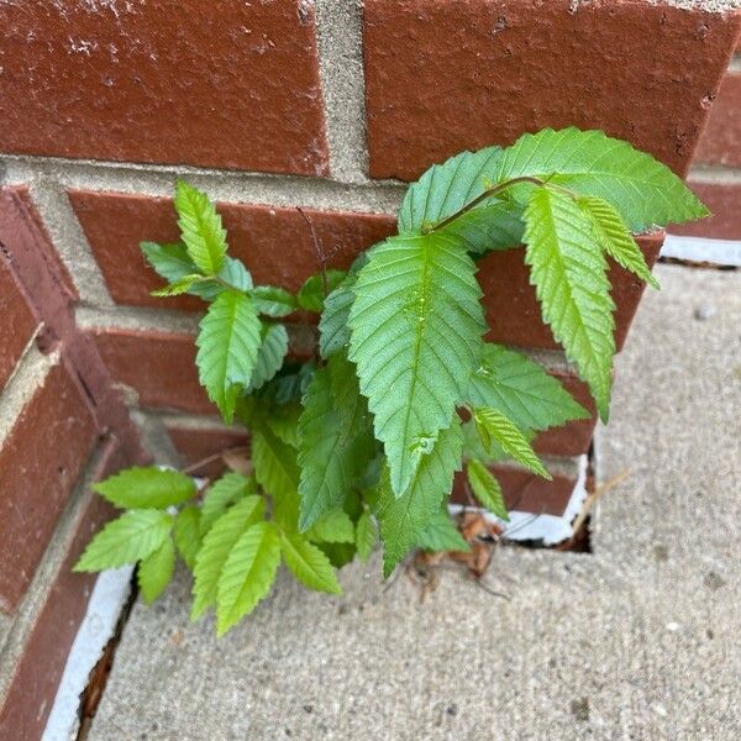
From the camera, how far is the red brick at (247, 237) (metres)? approximately 0.649 metres
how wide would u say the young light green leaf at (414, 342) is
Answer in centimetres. approximately 6.2 centimetres
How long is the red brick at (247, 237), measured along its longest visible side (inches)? approximately 7.0 inches
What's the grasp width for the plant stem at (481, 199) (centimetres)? approximately 0.3 centimetres
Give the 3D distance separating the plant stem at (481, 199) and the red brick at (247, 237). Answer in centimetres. approximately 17.2 centimetres
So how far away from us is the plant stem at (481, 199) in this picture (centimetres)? approximately 53.1 centimetres
